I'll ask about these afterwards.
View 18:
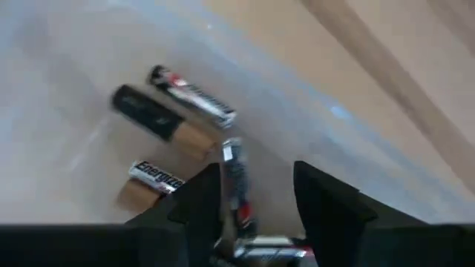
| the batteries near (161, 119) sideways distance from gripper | Left 4.5 centimetres |
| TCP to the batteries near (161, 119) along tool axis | 1.0 centimetres |
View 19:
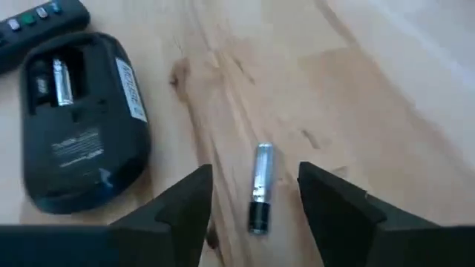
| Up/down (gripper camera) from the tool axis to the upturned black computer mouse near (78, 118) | Up |
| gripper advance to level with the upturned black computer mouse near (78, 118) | 1.9 centimetres |
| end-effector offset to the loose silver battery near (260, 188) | Right 0.2 centimetres, down 1.3 centimetres and forward 0.7 centimetres |
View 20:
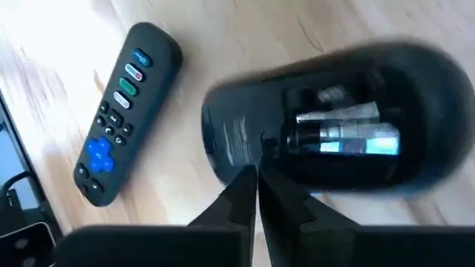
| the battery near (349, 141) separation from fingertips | 4.0 centimetres |
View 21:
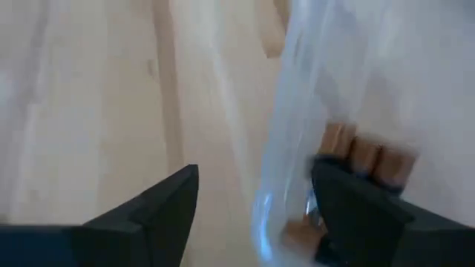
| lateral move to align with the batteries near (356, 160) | Right 5.0 centimetres |
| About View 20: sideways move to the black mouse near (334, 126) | Right 2.8 centimetres |
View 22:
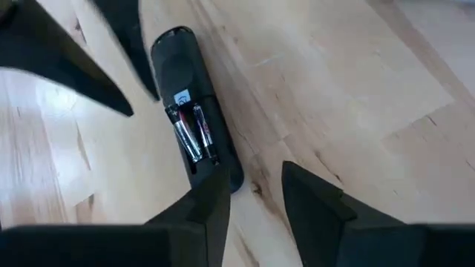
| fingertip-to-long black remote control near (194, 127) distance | 7.4 centimetres |
